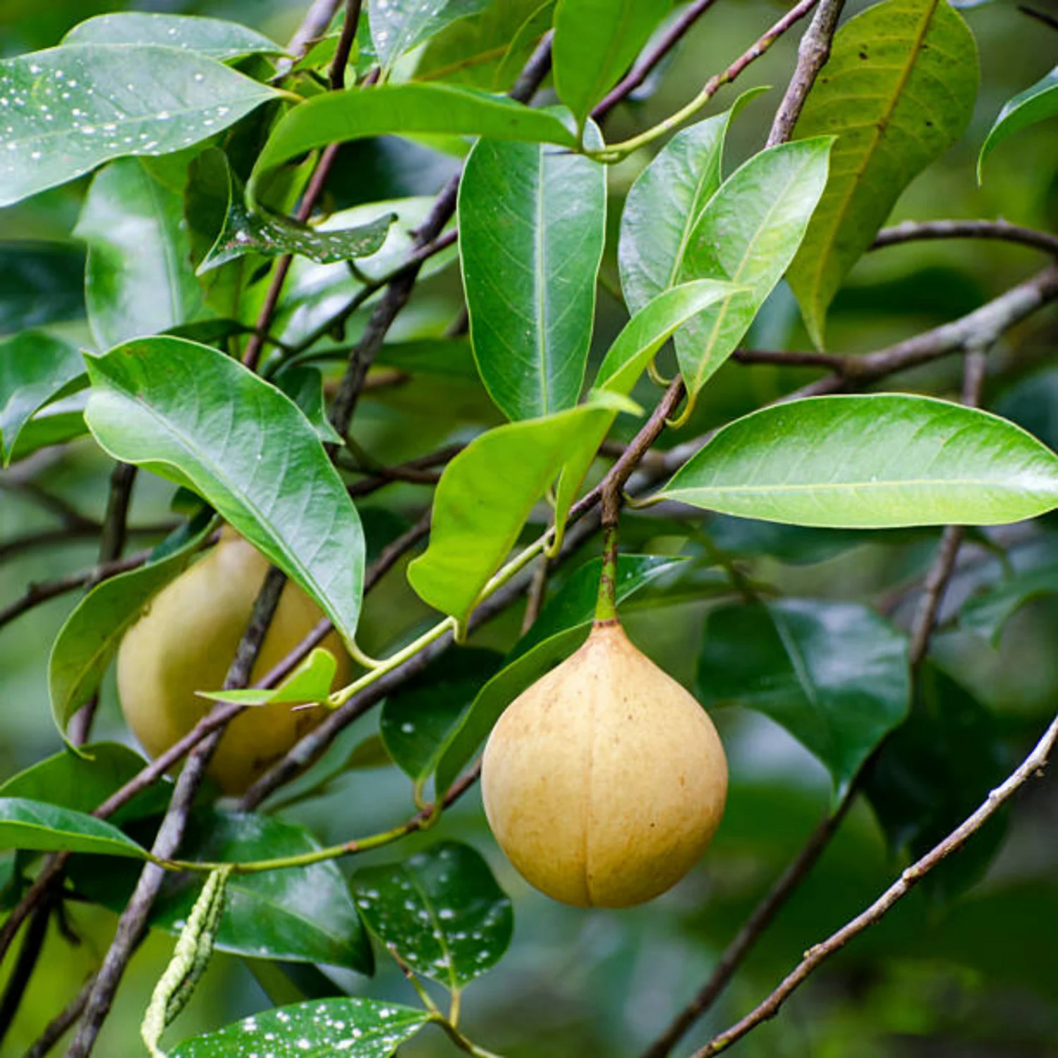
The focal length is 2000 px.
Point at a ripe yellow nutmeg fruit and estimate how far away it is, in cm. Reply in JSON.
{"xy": [604, 776], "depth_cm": 45.2}
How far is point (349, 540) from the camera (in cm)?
49.7
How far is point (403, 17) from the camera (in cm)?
53.1
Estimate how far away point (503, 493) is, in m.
0.424
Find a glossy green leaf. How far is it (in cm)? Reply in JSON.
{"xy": [405, 120], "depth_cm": 44.1}
